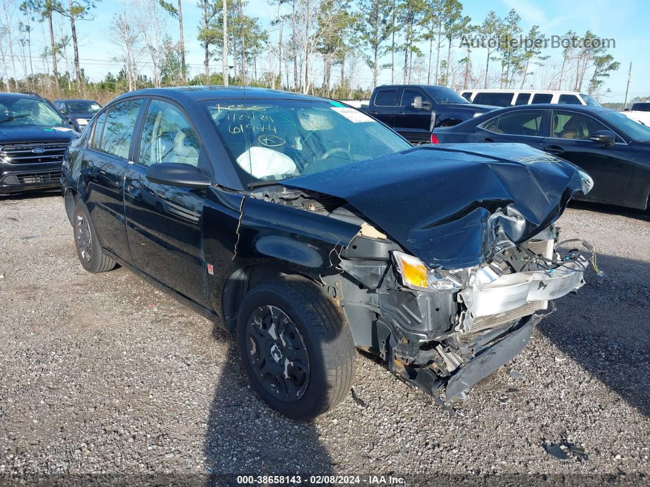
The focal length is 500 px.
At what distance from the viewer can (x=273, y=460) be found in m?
2.45

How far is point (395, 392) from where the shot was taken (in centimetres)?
303

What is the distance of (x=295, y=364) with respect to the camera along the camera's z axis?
2.63m

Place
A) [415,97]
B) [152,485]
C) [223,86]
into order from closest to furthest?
[152,485] < [223,86] < [415,97]

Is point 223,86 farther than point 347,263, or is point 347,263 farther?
point 223,86

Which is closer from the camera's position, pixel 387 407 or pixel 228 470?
pixel 228 470

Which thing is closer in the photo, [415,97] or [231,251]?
[231,251]

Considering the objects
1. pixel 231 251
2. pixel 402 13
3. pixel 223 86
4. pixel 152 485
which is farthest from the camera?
pixel 402 13

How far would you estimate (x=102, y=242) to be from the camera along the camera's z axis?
14.8ft

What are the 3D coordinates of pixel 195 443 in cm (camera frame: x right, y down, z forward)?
(-67, 104, 257)

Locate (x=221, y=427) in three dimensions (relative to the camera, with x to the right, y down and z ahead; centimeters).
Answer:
(-56, 100, 270)

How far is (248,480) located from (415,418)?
3.23ft

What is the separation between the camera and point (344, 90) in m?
37.8

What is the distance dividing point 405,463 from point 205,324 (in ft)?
6.70

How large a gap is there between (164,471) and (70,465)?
0.47 metres

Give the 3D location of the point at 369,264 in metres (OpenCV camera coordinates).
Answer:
(0.21, 0.10, 2.35)

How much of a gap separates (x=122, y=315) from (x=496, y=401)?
2968 mm

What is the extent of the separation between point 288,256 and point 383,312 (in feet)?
1.81

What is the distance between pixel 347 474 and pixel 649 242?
5.44 m

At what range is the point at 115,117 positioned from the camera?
4.30m

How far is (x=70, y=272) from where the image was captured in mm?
5117

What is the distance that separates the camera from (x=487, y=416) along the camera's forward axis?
2775mm

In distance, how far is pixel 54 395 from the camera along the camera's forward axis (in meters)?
2.99
